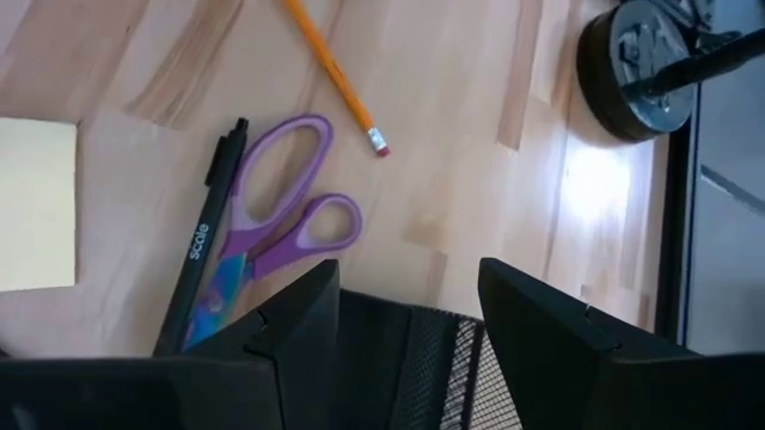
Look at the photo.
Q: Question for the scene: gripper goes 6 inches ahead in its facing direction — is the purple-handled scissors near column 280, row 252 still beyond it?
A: No.
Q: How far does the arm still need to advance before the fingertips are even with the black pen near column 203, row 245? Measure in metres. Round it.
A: 0.08 metres more.
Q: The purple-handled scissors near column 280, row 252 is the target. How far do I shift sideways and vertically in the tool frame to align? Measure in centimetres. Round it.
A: It's 7 centimetres to the left and 4 centimetres down.
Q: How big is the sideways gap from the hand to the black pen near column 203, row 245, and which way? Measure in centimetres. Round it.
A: 10 centimetres to the left, more or less.
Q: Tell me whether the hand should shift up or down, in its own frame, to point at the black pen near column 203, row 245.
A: In the gripper's own frame, pointing straight at the black pen near column 203, row 245 requires the gripper to move down.
